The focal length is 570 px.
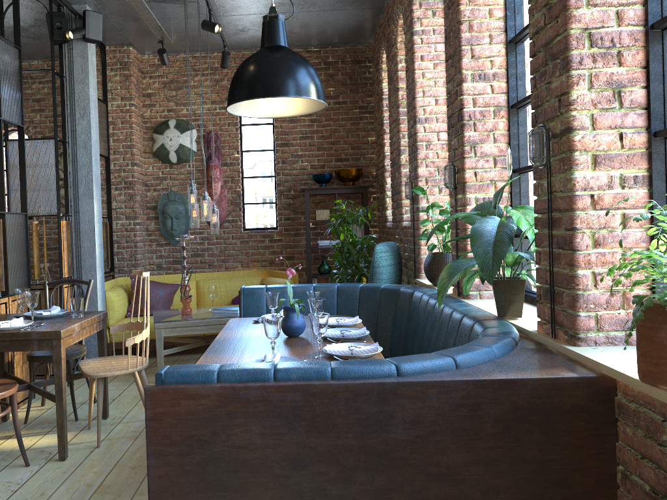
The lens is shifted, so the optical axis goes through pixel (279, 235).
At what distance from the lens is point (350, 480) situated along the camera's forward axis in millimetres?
1669

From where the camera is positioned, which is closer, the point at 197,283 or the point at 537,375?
the point at 537,375

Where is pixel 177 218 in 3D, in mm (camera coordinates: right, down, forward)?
(-1170, -193, 6614)

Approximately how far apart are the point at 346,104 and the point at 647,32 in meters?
4.87

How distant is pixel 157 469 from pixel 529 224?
1974 millimetres

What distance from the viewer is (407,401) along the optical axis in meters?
1.66

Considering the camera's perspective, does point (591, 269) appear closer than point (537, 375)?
No

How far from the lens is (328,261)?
21.8 feet

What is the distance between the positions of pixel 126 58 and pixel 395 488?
5.77 meters

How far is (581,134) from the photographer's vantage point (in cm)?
185

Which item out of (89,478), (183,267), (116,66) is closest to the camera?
(89,478)

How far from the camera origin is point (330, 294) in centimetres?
408

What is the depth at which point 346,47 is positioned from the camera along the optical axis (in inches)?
260

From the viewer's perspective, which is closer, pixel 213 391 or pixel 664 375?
pixel 664 375

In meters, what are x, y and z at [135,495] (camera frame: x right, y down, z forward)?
(-0.67, 1.23, 2.71)

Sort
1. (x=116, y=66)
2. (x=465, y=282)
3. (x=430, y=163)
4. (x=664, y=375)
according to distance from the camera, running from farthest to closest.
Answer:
(x=116, y=66), (x=430, y=163), (x=465, y=282), (x=664, y=375)

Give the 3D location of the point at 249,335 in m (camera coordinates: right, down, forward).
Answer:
(-0.16, 0.55, 3.13)

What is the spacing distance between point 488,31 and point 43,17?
13.9ft

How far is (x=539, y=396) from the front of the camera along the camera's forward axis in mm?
1646

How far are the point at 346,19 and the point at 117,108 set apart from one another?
8.69ft

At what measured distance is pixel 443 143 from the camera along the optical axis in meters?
4.27

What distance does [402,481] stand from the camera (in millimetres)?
1665

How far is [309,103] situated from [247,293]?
1.54m
